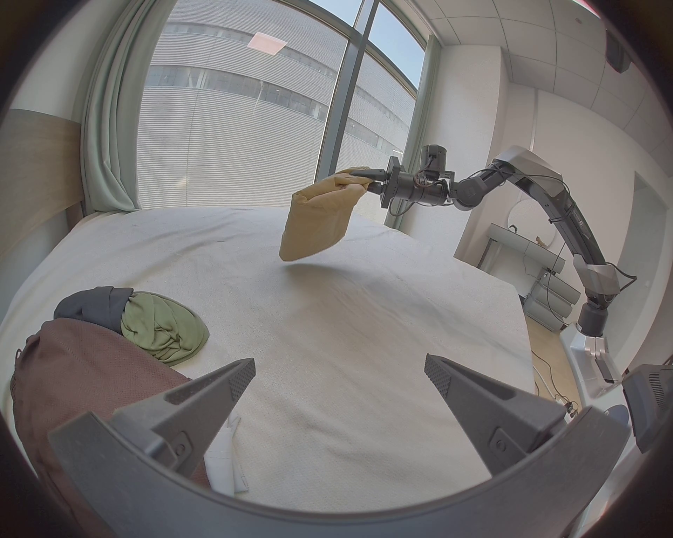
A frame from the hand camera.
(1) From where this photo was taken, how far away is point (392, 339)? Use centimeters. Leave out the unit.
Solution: 30.8
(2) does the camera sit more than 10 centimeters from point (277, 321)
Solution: Yes
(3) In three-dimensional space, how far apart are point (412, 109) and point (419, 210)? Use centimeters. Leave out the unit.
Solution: 122.4
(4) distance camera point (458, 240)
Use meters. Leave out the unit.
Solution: 1.724
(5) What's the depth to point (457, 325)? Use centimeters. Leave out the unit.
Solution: 38.1
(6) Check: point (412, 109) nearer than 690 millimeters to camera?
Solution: No
